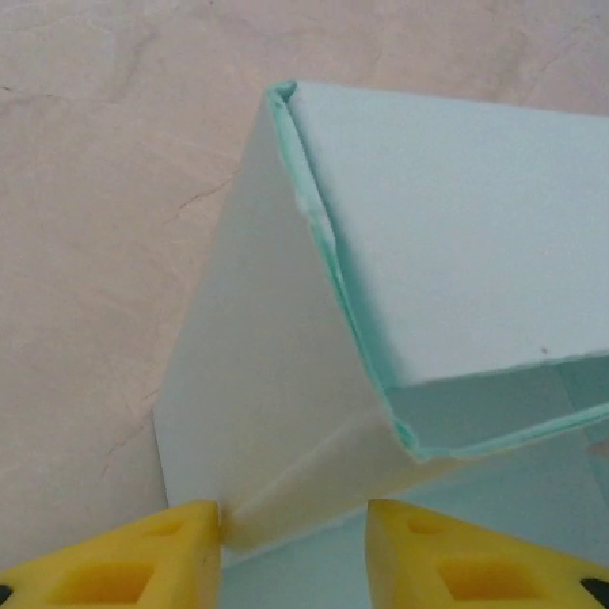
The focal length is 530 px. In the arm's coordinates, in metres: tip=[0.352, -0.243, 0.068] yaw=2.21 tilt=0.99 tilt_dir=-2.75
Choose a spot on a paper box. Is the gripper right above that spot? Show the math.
Paper box: pixel (446, 284)
Where the gripper would land: (293, 528)
Offset right in the picture ≈ -0.003 m
Offset up in the picture ≈ 0.017 m
Picture right, in the arm's axes = (cos(yaw), sin(yaw)) = (cos(2.21), sin(2.21)) = (-0.597, 0.803)
Picture up, in the arm's axes = (-sin(yaw), cos(yaw)) = (-0.803, -0.597)
Move = offset right × picture right + offset up × picture up = -0.003 × (-0.597, 0.803) + 0.017 × (-0.803, -0.597) = (-0.012, -0.013) m
New position = tip + move = (0.352, -0.243) + (-0.012, -0.013) = (0.340, -0.256) m
Distance to move = √((-0.012)² + (-0.013)²) = 0.018 m
Lined up (within 0.02 m)? 0.018 < 0.02, so yes
